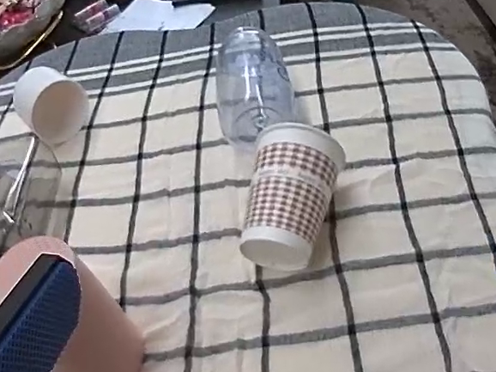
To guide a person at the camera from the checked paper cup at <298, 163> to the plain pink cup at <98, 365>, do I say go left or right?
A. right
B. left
B. left
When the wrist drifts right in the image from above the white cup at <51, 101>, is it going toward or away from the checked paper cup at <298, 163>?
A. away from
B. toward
B. toward
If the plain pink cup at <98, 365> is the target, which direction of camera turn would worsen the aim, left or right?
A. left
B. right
B. right
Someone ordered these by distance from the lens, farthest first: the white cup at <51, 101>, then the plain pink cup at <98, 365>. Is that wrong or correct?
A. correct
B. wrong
A. correct
